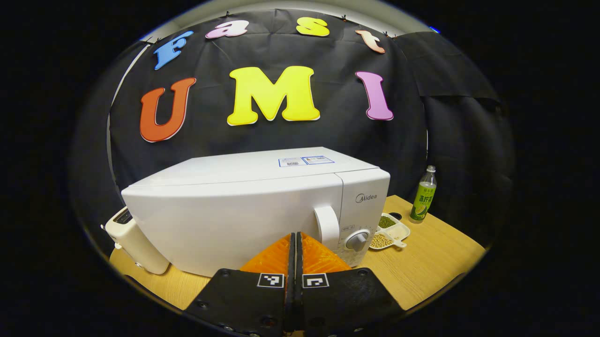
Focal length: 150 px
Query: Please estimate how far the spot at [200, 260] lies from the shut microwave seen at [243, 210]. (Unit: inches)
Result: It's about 5.4 in.
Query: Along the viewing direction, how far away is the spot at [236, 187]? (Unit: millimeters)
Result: I'd say 134 mm.
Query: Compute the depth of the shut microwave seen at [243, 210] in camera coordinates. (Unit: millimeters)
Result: 133 mm from the camera.
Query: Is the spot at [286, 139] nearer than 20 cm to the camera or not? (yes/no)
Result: no
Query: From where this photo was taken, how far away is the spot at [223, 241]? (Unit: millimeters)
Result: Around 140 mm.
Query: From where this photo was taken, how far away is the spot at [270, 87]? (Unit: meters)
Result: The depth is 0.455 m.
